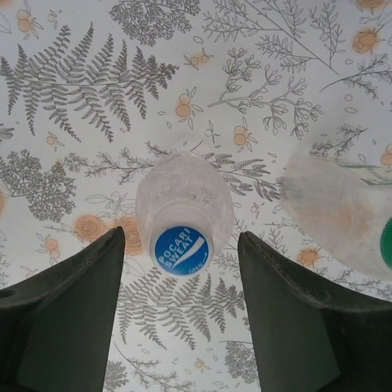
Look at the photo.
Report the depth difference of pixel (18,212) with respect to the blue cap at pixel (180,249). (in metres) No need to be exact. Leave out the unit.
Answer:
0.16
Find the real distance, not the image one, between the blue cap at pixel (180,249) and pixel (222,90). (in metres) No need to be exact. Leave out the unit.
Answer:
0.19
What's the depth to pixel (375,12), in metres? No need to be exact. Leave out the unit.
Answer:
0.28
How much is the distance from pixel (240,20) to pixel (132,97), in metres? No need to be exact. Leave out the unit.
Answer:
0.11
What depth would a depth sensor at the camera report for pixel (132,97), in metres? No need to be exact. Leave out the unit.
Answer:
0.29
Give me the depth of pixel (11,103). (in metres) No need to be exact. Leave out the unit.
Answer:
0.28
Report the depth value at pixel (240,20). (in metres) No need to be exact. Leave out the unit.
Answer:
0.27
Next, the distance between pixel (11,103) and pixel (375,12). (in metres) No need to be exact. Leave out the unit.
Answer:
0.33
